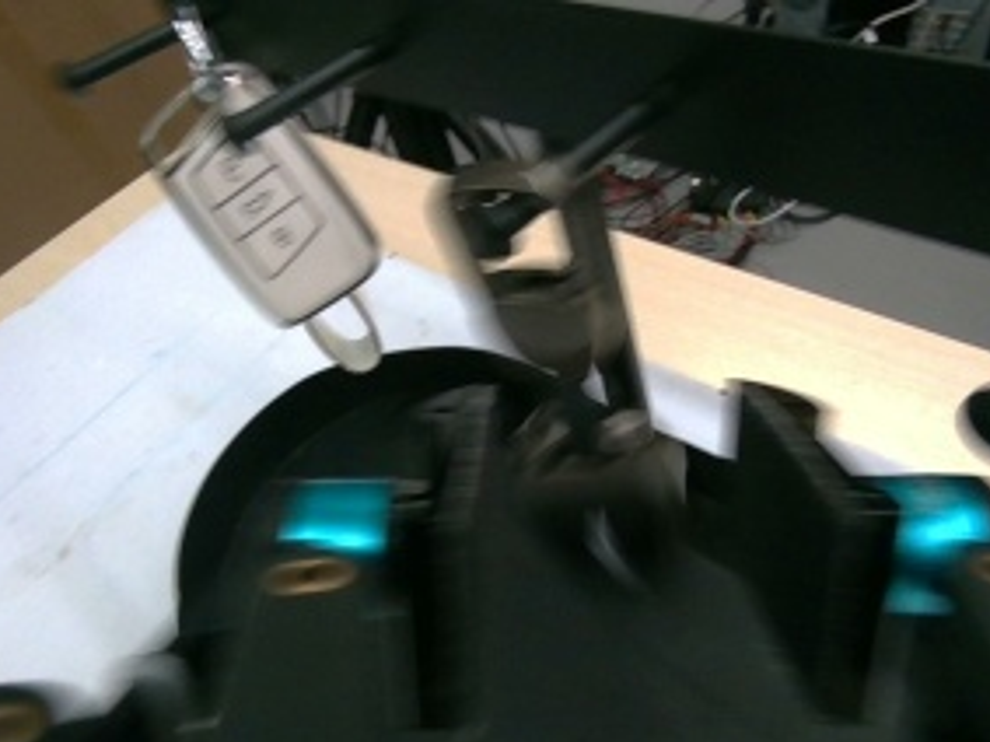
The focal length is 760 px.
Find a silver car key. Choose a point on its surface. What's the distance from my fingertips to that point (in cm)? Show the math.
Where the fingertips would meet: at (594, 463), depth ~ 11.2 cm
Silver car key: at (271, 211), depth ~ 20.4 cm
Ahead = object depth - fingertip depth = 20.4 - 11.2 = 9.2 cm
Right of the fingertips ~ -7.9 cm
Down from the fingertips ~ -6.2 cm
Total distance = sqrt(ahead**2 + right**2 + down**2) = sqrt(9.2**2 + (-7.9)**2 + (-6.2)**2) = 13.6 cm
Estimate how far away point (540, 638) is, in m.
0.259
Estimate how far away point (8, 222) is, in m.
1.459
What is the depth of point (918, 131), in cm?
9.8
